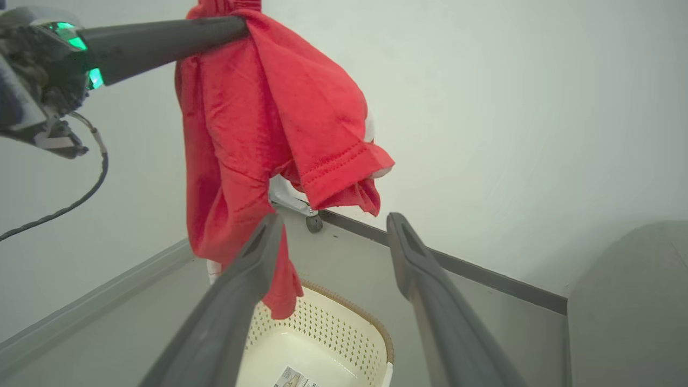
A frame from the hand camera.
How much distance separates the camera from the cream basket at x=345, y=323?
45.5 cm
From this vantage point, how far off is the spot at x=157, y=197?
64.3 cm
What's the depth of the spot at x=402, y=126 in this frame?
63.0 cm
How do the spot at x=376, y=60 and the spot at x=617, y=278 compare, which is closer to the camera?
The spot at x=617, y=278
